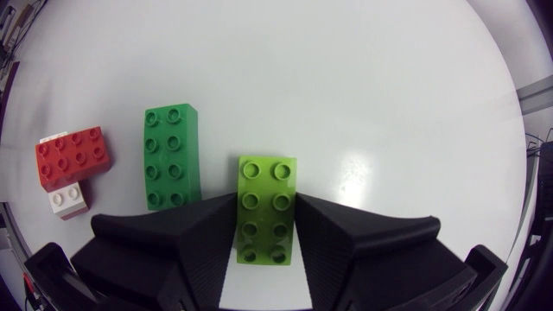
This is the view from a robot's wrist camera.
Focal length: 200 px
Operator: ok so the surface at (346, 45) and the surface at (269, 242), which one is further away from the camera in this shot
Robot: the surface at (346, 45)
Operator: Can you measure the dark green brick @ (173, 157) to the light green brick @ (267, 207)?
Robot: ~0.059 m
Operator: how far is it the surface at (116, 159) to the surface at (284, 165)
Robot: ~0.130 m
